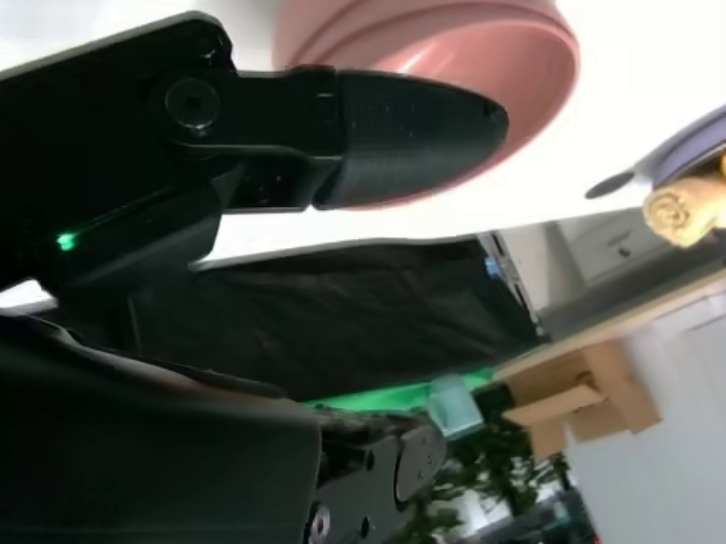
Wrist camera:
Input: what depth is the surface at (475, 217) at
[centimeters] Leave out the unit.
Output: 67.0
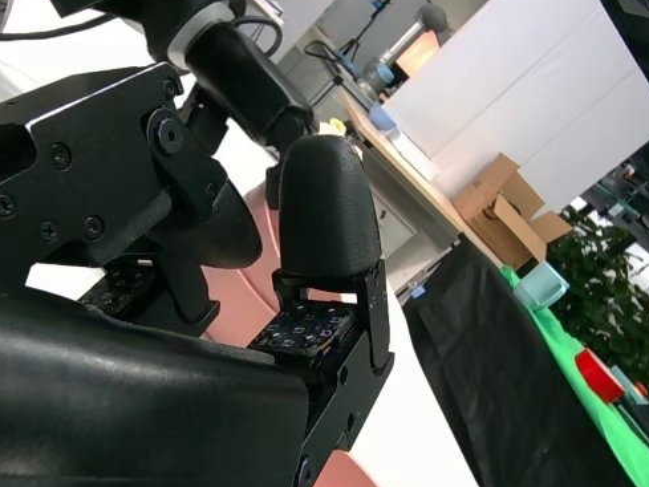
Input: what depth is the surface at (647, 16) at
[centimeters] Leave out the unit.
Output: 348.4
